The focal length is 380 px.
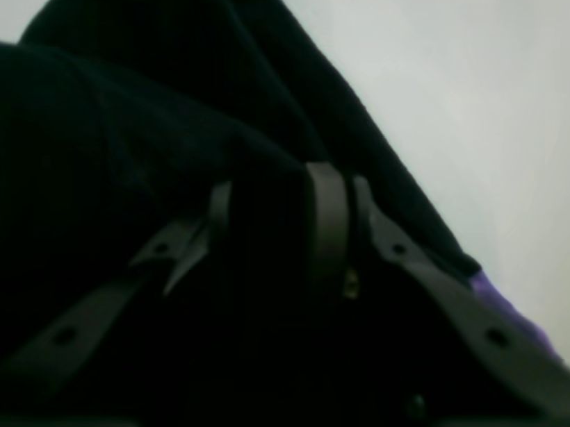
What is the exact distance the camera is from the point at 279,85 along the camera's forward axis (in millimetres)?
129

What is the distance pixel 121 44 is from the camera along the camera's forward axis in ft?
0.425

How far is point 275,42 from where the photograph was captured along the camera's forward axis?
0.426 ft

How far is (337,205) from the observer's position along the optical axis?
9.1 cm

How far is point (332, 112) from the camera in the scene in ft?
0.424

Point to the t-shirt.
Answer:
[42,168]

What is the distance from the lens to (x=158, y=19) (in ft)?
0.421

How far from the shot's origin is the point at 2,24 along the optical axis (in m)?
0.174

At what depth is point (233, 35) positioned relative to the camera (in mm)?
126

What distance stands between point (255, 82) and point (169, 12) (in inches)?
1.48

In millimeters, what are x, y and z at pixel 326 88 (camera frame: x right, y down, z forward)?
(14, -43, 129)

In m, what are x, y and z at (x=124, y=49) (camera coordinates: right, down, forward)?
(-0.056, -0.057, 0.130)
